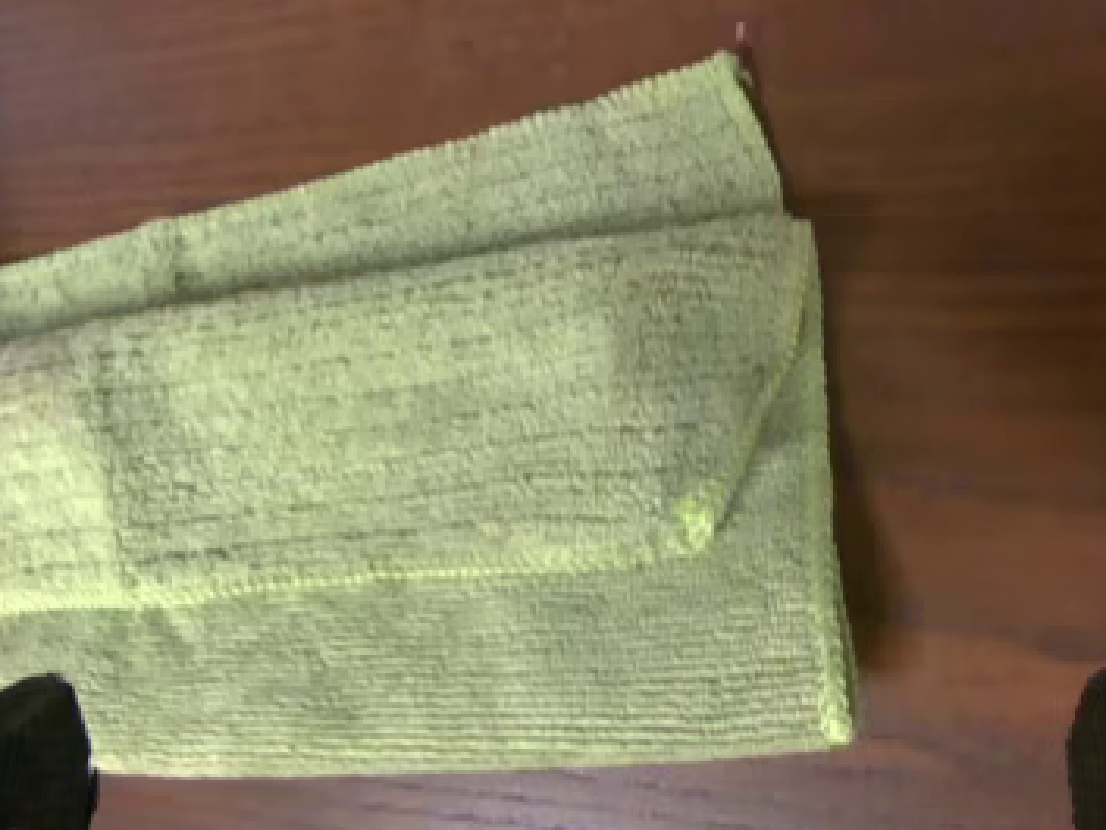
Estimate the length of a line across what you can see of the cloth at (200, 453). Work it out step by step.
Real size ≈ 12.8 cm
Opposite edges: (179, 220), (230, 775)
Size in pixels = √((230 − 179)² + (775 − 220)²) = 557 px
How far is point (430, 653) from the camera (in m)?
0.21
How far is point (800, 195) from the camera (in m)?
0.20
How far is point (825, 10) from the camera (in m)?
0.20
